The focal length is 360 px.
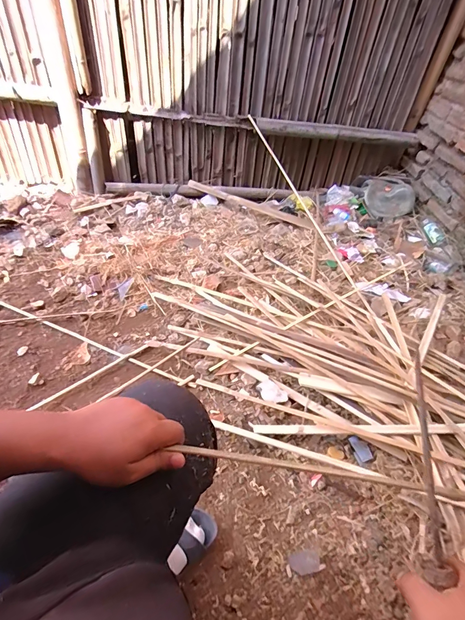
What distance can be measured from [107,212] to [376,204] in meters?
1.19

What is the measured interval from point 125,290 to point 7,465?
36.47 inches

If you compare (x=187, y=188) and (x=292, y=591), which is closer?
(x=292, y=591)

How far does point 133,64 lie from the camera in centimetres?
134.1

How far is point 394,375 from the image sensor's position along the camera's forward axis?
36.06 inches

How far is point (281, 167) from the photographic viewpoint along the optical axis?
1695mm

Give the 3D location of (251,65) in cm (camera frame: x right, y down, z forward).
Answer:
(7.3, -95.6, 139.3)

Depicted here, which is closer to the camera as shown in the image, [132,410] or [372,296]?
[132,410]

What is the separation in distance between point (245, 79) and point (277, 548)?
1562mm

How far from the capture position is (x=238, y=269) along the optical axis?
1.32 meters

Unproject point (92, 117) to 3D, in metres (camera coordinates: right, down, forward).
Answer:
(-0.547, -0.753, 1.398)

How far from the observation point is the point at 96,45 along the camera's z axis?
4.102ft

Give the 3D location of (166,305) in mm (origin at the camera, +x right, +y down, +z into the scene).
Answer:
(-219, -14, 1185)

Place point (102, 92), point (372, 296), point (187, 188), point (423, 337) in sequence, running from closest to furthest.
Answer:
point (423, 337) < point (372, 296) < point (102, 92) < point (187, 188)

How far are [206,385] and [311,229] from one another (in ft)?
2.85

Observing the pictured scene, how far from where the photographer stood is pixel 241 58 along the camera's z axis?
1.38 metres

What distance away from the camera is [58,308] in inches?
45.09

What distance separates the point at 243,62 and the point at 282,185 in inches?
21.45

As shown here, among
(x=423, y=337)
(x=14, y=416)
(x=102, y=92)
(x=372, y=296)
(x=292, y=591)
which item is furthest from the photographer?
(x=102, y=92)

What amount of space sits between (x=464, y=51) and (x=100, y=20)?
56.06 inches

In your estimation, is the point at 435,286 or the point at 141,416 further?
the point at 435,286

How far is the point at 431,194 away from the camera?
1.61 m

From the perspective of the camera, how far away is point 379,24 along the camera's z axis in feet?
4.46
